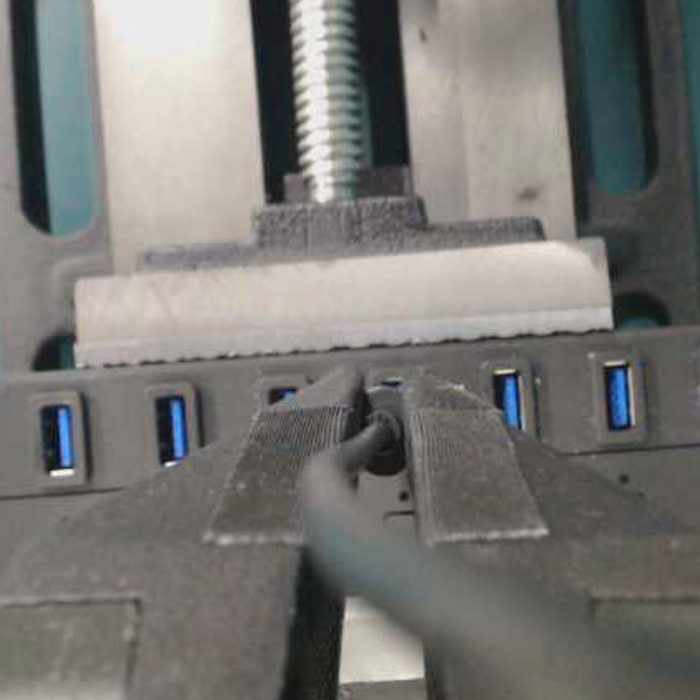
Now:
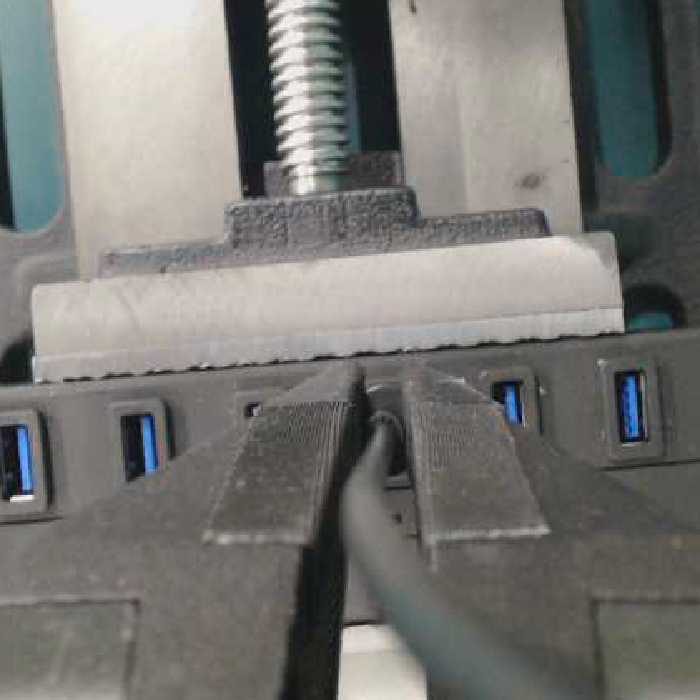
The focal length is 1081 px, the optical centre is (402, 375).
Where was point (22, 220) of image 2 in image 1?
[58, 226]
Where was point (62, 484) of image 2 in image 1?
[100, 460]
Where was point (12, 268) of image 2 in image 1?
[50, 268]
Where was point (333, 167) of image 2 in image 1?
[349, 178]
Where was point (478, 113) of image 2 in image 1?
[481, 132]
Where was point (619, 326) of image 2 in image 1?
[608, 324]
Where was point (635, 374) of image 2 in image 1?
[623, 368]
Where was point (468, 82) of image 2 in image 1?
[472, 103]
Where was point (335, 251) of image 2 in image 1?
[351, 253]
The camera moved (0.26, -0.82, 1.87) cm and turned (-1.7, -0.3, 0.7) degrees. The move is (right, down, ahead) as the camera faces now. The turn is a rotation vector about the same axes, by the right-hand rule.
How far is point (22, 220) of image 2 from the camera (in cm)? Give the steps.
Match in image 1: (58, 226)
Lens distortion: small
Corrected for the turn = (58, 226) rotated by (1.7, 0.3, -0.7) degrees = (61, 198)
Disparity in x = 61 - 22 = 39 px
Pixels from centre = 61 - 402 = -341 px
Depth = (focal length · move right - pixels from centre · move ahead) / disparity = (1081 · 0.26 - (-341) · 1.87) / 39 = (281.06 - (-637.67)) / 39 = 918.73 / 39 = 23.6 cm
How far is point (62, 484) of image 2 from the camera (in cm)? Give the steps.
Match in image 1: (100, 460)
Lens distortion: small
Corrected for the turn = (100, 460) rotated by (1.7, 0.3, -0.7) degrees = (108, 431)
Disparity in y = 431 - 484 = -53 px
Pixels from centre = 431 - 375 = 56 px
Depth = (focal length · move down - pixels from centre · move ahead) / disparity = (1081 · (-0.82) - 56 · 1.87) / (-53) = (-886.42 - 104.72) / (-53) = -991.14 / (-53) = 18.7 cm
